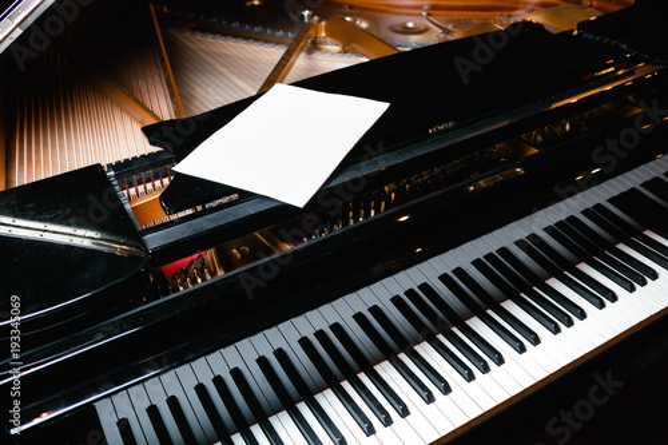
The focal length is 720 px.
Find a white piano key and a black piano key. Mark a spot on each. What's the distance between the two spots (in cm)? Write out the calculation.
White piano key: pixel (398, 422), depth ≈ 58.5 cm
Black piano key: pixel (353, 378), depth ≈ 60.1 cm
Difference in the image plane ≈ 4.9 cm
Depth difference = 60.1 - 58.5 = 1.6 cm
Total distance = sqrt(difference in the image plane^2 + depth difference^2) = sqrt(4.9^2 + 1.6^2) = 5.2 cm
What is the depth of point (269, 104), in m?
0.670
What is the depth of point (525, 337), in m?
0.638
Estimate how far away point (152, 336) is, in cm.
53.0
